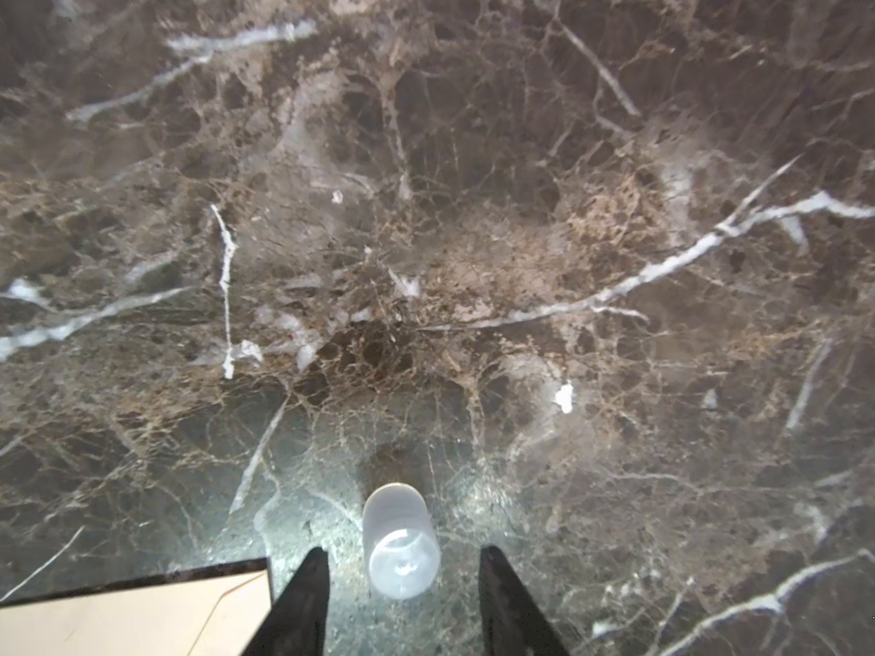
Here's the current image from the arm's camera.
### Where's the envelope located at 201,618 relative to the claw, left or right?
Left.

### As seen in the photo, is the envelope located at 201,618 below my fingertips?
Yes.

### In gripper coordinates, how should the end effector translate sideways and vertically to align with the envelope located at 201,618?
7.2 centimetres left / 6.3 centimetres down.

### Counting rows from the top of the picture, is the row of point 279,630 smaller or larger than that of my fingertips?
Larger.

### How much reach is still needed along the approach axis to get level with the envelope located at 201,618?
1.5 centimetres.

